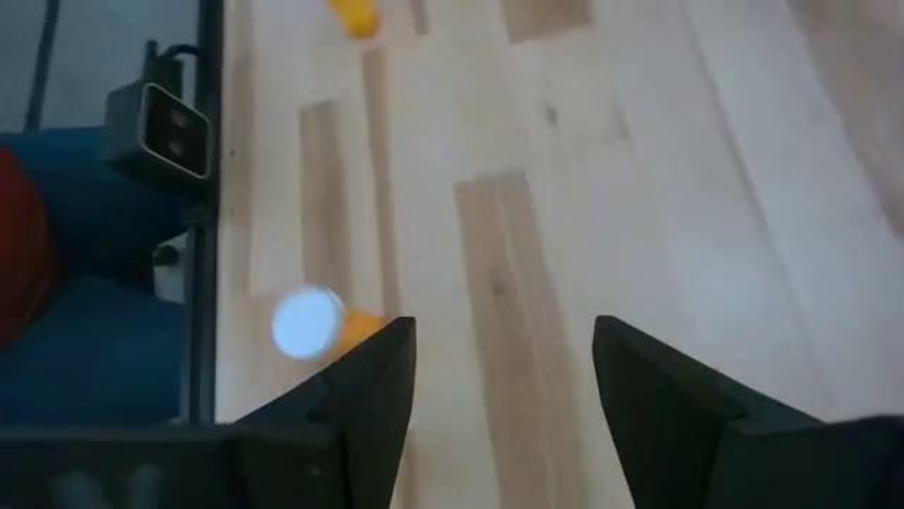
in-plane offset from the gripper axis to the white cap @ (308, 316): Left by 2.5 in, down by 0.9 in.
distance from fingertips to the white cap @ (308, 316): 3.4 in.
